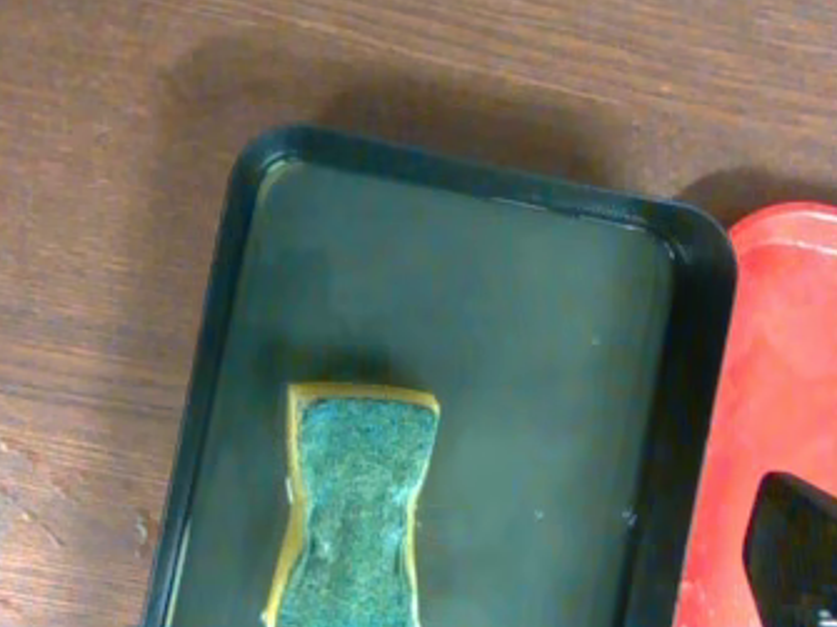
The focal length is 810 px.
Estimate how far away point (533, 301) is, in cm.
33.0
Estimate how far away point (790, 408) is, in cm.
33.8
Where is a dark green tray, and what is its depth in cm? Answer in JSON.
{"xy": [555, 360], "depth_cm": 32.9}
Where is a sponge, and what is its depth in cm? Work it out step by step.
Pixel: (353, 518)
Endpoints: (290, 515), (417, 526)
Span in pixels = sqrt((417 - 290)^2 + (526 - 515)^2) = 127 px
Physical span: about 4.7 cm
Distance = focal length * physical span / span in pixels = 810 * 4.7 / 127 = 30.0 cm
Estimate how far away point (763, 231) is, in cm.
33.4
